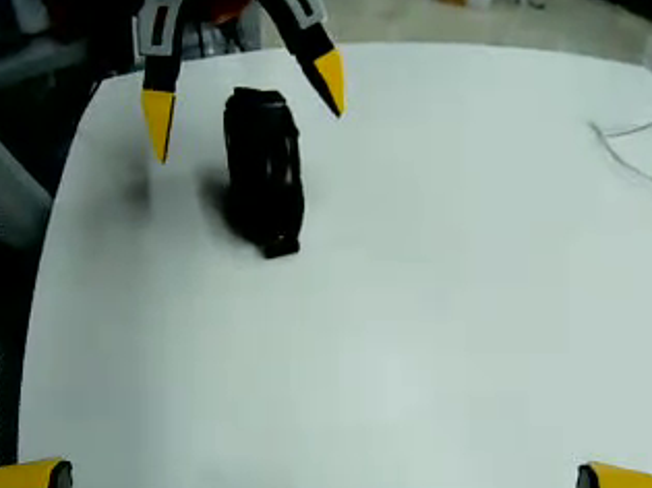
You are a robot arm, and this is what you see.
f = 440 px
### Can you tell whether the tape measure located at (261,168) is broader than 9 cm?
No.

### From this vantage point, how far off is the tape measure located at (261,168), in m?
0.275 m.

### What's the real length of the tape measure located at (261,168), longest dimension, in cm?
11.4 cm.

